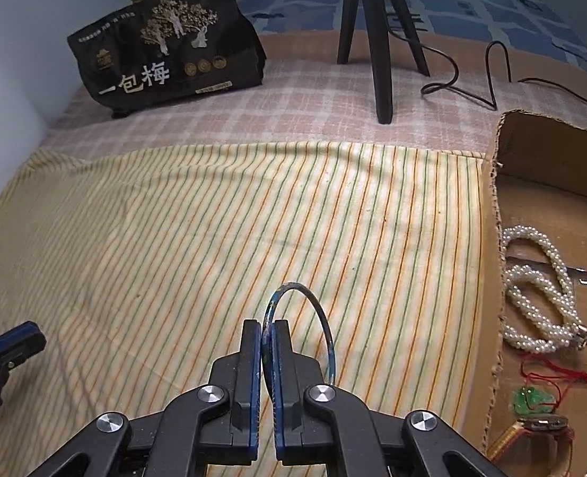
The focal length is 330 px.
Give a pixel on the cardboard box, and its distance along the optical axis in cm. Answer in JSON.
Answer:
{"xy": [491, 220], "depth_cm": 15.6}

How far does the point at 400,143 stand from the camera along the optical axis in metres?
0.27

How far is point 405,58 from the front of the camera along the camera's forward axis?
0.35 m

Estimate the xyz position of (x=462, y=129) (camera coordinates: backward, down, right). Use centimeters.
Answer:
(-26.9, -10.3, 16.2)

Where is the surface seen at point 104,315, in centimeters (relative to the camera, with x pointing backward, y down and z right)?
(-22.8, 6.3, -15.3)

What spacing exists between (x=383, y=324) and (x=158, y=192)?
22.6cm

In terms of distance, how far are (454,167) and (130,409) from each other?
31.1 centimetres

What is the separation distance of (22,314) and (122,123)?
279 millimetres

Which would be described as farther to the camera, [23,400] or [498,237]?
[23,400]

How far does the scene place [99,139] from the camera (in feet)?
1.23

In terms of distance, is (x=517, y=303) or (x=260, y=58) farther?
(x=260, y=58)

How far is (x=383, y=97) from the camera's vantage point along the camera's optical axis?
289mm

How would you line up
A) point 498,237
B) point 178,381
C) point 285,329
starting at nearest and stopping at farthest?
point 285,329 < point 498,237 < point 178,381

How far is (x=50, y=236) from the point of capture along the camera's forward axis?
0.946ft

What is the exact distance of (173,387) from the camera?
0.19 m

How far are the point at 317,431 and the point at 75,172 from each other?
408mm

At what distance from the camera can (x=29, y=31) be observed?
13.36 inches

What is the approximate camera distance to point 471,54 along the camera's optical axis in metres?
0.34

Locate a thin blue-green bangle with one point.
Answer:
[328,332]
